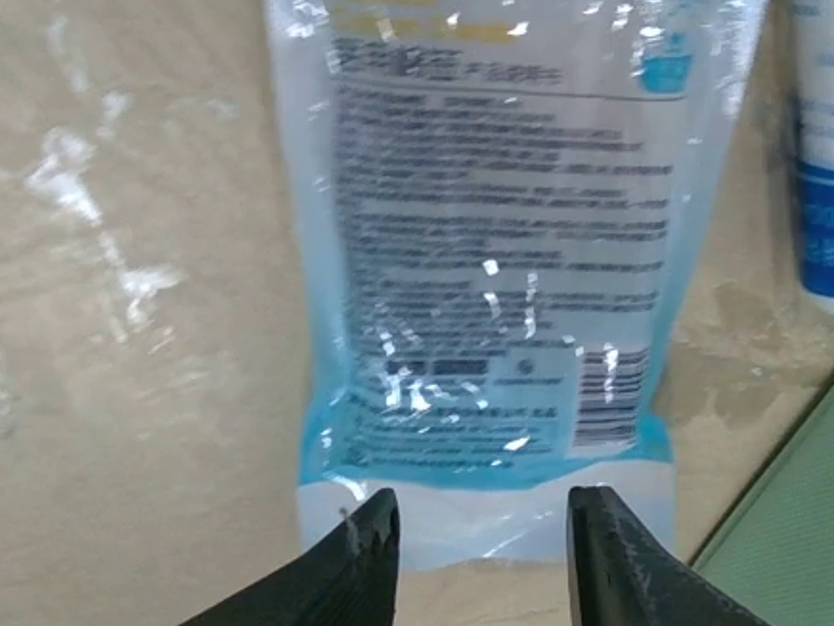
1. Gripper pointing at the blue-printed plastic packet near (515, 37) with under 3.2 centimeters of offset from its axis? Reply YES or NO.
NO
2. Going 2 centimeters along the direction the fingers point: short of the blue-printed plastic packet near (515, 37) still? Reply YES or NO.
YES
